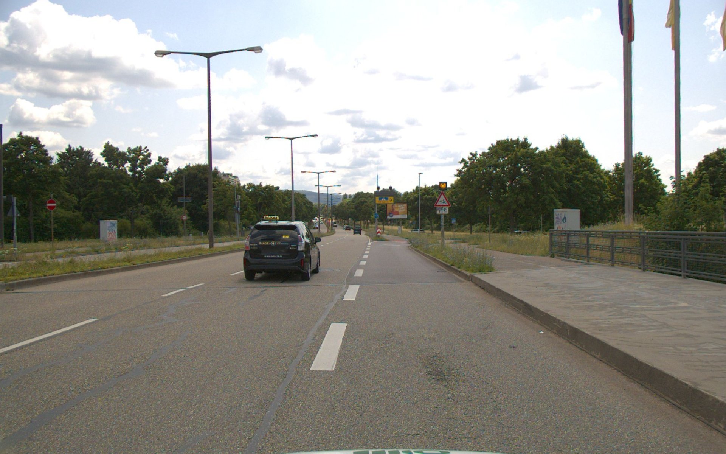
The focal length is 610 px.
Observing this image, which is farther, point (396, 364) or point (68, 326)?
point (68, 326)

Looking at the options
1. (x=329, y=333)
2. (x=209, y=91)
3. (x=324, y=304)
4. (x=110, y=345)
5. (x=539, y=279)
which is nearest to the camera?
(x=110, y=345)

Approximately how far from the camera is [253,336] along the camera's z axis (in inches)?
326

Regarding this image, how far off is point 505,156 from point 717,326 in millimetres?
70399

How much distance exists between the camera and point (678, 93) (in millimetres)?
33449

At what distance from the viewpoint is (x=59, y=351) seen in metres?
7.15

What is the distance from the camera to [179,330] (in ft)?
28.3

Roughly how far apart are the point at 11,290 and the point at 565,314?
1118 cm

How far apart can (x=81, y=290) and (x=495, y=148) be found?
219 ft

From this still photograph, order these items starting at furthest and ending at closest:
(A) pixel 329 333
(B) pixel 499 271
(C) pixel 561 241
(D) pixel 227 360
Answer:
1. (C) pixel 561 241
2. (B) pixel 499 271
3. (A) pixel 329 333
4. (D) pixel 227 360

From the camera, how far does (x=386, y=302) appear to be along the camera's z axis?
11911mm

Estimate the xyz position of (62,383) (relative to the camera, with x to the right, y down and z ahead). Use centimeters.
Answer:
(-287, 143, 572)

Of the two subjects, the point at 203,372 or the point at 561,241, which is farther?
the point at 561,241

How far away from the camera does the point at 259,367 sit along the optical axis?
21.2 ft

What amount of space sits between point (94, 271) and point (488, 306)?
11.2m

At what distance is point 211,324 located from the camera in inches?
356

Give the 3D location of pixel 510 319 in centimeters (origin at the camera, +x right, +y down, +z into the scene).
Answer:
(232, 150, 999)

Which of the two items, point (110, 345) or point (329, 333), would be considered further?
point (329, 333)

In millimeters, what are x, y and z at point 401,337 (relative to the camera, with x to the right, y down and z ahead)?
(440, 1477, 8319)

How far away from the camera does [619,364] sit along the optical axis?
22.2 ft

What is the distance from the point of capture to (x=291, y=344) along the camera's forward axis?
7.74 m

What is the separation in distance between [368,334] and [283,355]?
1711 mm

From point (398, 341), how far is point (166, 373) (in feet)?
9.88
